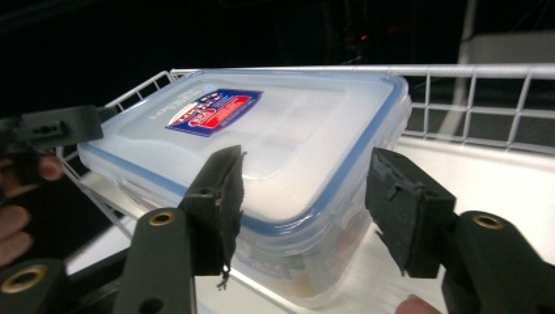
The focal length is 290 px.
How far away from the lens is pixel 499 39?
1.244 meters

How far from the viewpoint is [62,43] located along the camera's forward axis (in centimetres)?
53.4

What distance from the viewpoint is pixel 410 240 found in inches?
3.02

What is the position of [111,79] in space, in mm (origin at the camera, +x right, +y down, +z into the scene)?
(-356, -167, 610)

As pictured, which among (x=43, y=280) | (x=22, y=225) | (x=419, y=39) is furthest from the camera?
(x=419, y=39)

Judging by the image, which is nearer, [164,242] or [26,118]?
[164,242]

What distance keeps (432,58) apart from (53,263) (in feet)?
6.118

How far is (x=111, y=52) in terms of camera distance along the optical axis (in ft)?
1.983

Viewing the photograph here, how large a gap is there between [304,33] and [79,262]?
3.989 feet

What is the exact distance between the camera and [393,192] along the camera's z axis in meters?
0.086

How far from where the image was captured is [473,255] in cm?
6.1

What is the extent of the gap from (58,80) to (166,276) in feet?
2.101

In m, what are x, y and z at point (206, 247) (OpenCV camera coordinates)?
(-0.020, 0.025, 0.078)

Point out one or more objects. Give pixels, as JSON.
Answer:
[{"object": "box", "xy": [308, 177]}]

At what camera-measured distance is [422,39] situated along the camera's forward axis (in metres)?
1.548

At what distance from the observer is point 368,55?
186.1cm

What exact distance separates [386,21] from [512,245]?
6.106 ft

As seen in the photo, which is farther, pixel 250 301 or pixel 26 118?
pixel 250 301
